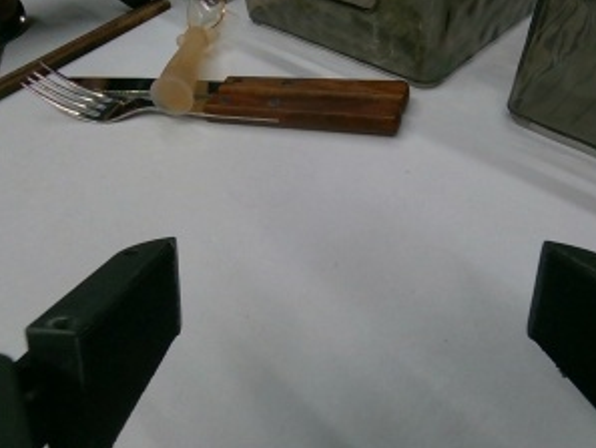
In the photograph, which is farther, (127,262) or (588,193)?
(588,193)

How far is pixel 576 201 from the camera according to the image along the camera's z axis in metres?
0.17

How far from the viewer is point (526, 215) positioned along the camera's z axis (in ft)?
0.54

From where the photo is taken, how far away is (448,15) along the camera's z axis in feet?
0.65

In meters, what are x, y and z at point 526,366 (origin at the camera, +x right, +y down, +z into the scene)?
(0.068, 0.042, 0.127)

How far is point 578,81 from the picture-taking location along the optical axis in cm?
16.7

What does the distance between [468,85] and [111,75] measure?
0.21 metres

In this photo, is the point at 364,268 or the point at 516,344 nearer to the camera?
the point at 516,344

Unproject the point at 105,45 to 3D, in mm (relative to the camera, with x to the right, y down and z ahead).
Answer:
(-133, -124, 305)

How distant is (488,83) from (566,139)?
0.05 m

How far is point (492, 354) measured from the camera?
13.1 centimetres

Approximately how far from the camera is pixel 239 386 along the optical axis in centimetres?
13.6

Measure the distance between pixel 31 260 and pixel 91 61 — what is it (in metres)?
0.17

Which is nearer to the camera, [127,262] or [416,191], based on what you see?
[127,262]

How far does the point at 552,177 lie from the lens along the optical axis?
0.17 m

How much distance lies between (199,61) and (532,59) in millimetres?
171

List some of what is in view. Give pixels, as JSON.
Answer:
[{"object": "chopstick", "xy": [59, 63]}]

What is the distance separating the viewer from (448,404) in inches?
4.86
